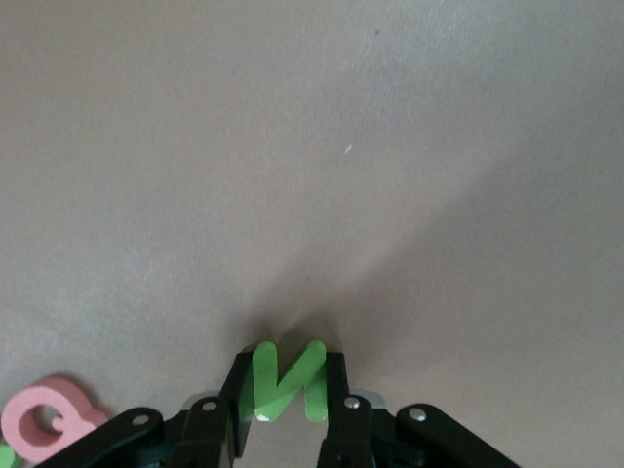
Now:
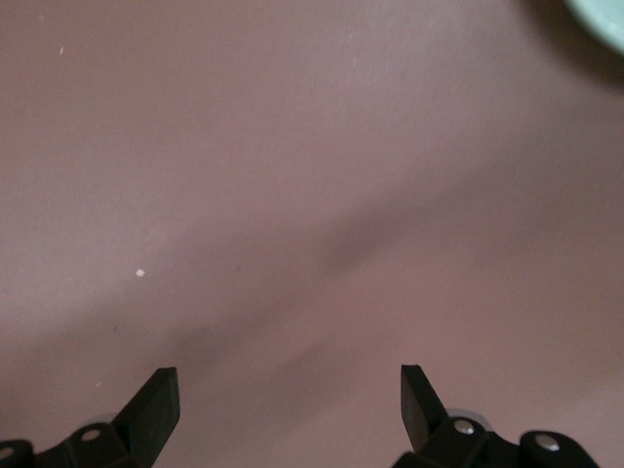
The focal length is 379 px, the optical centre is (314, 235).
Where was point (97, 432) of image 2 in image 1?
on the gripper
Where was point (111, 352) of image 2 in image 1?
[376, 78]
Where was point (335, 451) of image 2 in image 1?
out of view
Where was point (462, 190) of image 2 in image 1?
out of view
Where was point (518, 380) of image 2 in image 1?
out of view
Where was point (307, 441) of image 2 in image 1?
out of view
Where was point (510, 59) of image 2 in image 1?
out of view
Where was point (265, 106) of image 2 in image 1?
out of view
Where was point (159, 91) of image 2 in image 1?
out of view
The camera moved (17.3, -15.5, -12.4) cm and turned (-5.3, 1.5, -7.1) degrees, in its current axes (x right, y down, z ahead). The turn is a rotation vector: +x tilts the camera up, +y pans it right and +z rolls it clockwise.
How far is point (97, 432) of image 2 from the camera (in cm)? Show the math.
Same point in image 1: it moves with the camera, so can't triangulate
Depth by eye ≈ 10.4 cm
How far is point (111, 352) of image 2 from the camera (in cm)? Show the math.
Same point in image 1: (376, 78)
Lens distortion: small
Corrected for the turn = (376, 78) rotated by (5.3, -1.5, 7.1) degrees = (390, 45)
Disparity in y = 45 - 352 = -307 px
Pixels from centre = 45 - 235 = -190 px
Depth = (focal length * move down - pixels from centre * move ahead) / disparity = (379 * (-15.5) - (-190) * (-12.4)) / (-307) = (-5874.5 - 2356) / (-307) = -8230.5 / (-307) = 26.8 cm
